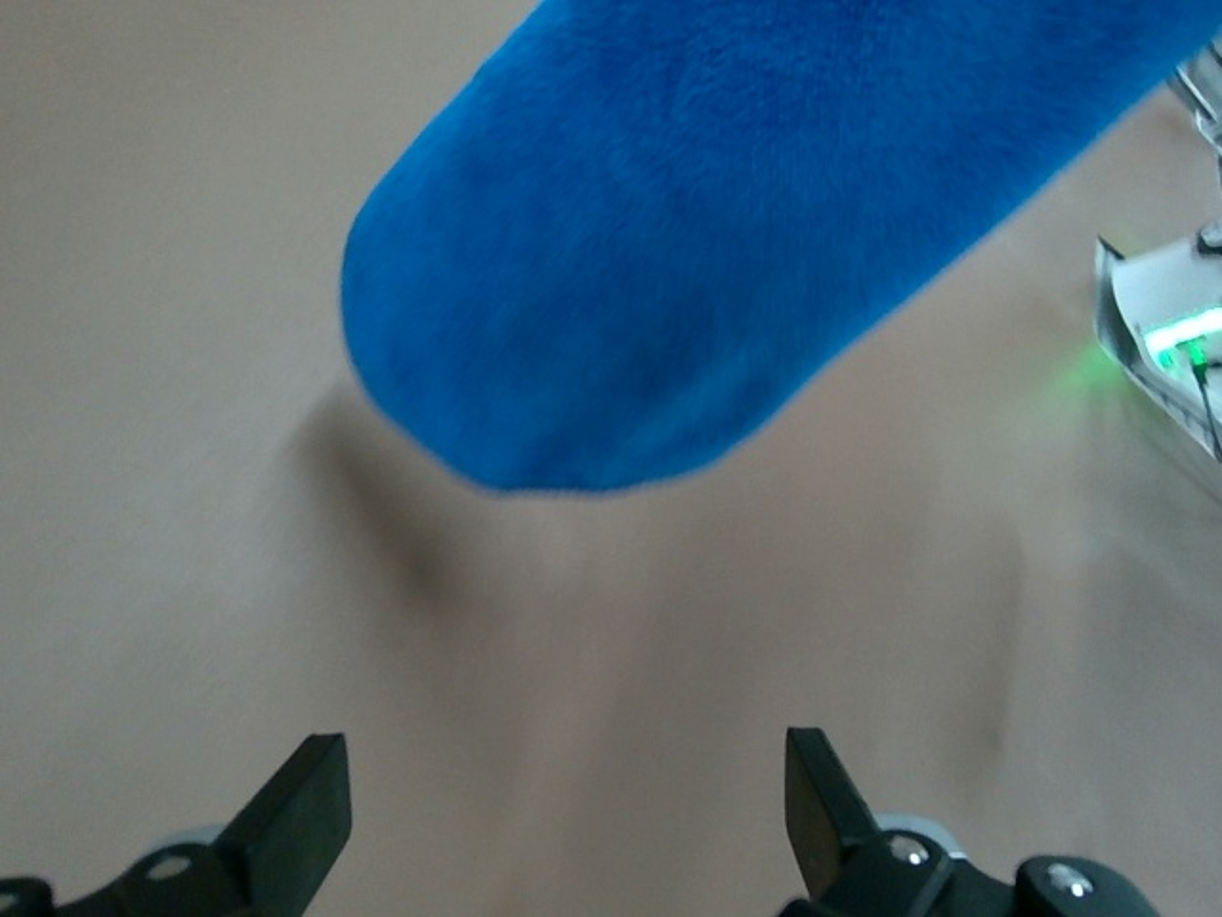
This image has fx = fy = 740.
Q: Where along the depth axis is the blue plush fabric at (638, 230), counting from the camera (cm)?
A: Estimated at 22.0 centimeters.
